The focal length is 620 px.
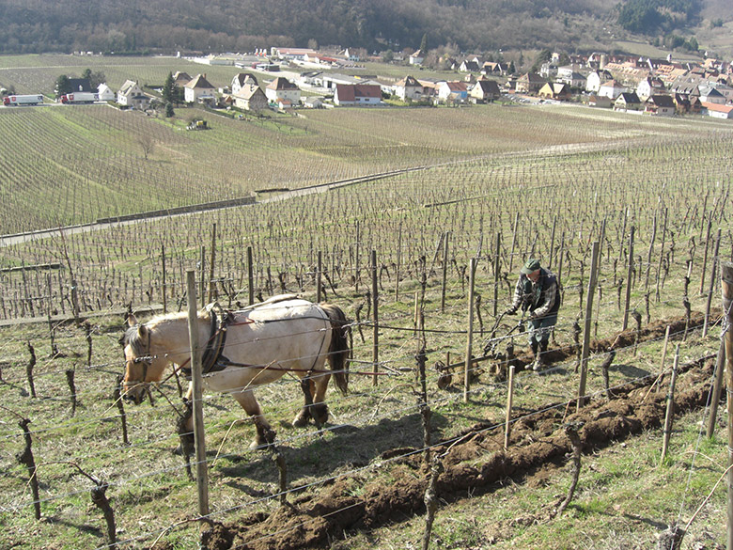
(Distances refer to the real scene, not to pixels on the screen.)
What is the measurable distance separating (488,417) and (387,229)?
53.8 feet

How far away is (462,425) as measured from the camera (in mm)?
7422

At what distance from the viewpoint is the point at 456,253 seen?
18.8 m

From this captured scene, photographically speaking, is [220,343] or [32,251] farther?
[32,251]

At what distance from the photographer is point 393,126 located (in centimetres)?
6900

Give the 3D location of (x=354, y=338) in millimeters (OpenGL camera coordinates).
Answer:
(-205, -1115, -10828)

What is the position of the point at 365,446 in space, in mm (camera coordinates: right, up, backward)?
(-16, -1936, -7023)

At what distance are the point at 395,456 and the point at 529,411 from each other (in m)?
2.01

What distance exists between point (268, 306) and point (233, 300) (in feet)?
22.6

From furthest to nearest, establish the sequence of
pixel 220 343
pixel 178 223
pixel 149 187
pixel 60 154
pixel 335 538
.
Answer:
pixel 60 154
pixel 149 187
pixel 178 223
pixel 220 343
pixel 335 538

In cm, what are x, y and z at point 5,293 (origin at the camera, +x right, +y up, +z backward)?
(-1030, -54, -1769)

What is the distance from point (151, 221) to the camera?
31.4m

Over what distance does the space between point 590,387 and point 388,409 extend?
275 cm

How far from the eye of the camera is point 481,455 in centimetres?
664

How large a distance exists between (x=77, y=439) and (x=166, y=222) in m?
24.4

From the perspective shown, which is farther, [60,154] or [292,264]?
[60,154]

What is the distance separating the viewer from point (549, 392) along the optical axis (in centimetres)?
820

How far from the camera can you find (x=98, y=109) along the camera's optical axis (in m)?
70.9

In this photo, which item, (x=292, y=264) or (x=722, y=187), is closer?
(x=292, y=264)

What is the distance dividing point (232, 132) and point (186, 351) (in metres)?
58.2

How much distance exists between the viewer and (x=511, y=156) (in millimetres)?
48156

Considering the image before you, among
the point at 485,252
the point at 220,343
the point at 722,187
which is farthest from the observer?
the point at 722,187

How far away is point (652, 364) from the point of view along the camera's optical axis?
8.93 m
